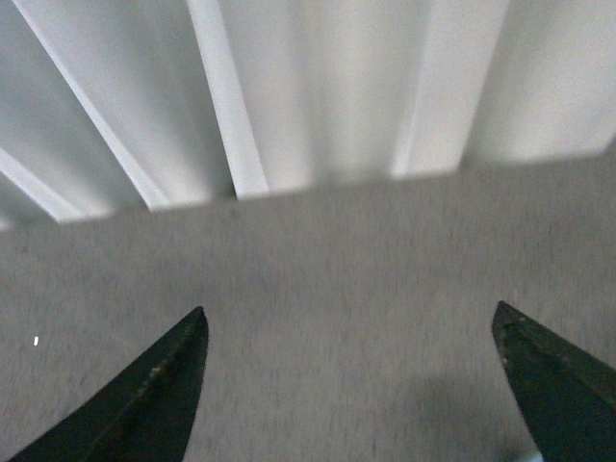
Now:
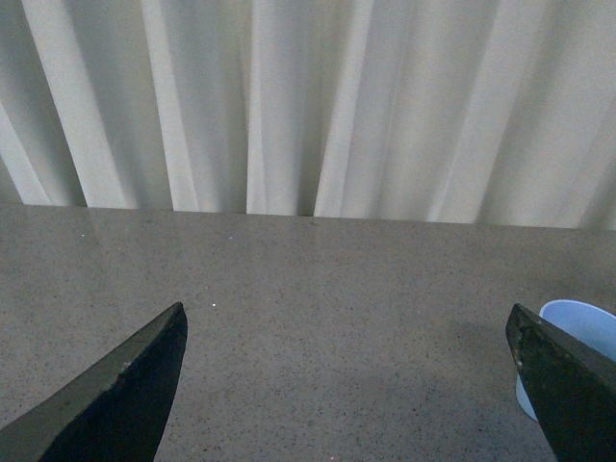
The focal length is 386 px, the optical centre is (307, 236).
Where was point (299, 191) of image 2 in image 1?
[207, 165]
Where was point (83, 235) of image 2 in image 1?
out of view
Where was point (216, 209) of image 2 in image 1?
[107, 203]
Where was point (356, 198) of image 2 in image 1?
[287, 165]
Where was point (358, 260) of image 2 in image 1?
[291, 273]
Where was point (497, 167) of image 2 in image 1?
[488, 93]
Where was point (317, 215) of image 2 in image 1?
[240, 197]
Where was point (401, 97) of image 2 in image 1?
[317, 14]
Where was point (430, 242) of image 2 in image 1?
[393, 218]
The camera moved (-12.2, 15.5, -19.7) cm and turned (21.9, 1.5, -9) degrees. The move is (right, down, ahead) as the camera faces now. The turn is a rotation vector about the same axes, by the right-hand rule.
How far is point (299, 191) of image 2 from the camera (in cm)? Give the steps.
In image 1: (207, 165)
Lens distortion: small
With the camera's turn undone = (207, 165) rotated by (-21.9, -1.5, 9) degrees = (197, 298)
Shift in y = 298 - 191 = 107 px
Pixels from centre = 298 - 236 = 62 px
Depth = (focal length * move down - pixels from centre * move ahead) / shift = (386 * 15.5 - 62 * (-19.7)) / 107 = (5983 - (-1221.4)) / 107 = 7204.4 / 107 = 67.3 cm
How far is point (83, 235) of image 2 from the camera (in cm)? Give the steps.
In image 1: out of view, so can't triangulate
Estimated depth ~ 60.6 cm
